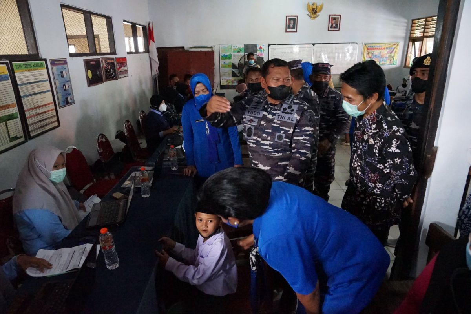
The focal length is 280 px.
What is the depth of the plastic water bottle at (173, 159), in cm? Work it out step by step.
Edge pixels: (171, 144), (174, 170)
Actual span ≈ 23.9 cm
Span in pixels = √((174 - 171)² + (170 - 144)²) = 26 px
Depth = focal length · actual span / span in pixels = 280 · 23.9 / 26 = 257.4 cm
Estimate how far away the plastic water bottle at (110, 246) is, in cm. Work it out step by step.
Edge pixels: (103, 227), (114, 269)
Actual span ≈ 21.9 cm
Span in pixels = √((114 - 103)² + (269 - 227)²) = 43 px
Depth = focal length · actual span / span in pixels = 280 · 21.9 / 43 = 142.6 cm
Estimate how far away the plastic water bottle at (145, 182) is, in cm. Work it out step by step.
Edge pixels: (143, 166), (145, 197)
Actual span ≈ 23.4 cm
Span in pixels = √((145 - 143)² + (197 - 166)²) = 31 px
Depth = focal length · actual span / span in pixels = 280 · 23.4 / 31 = 211.4 cm
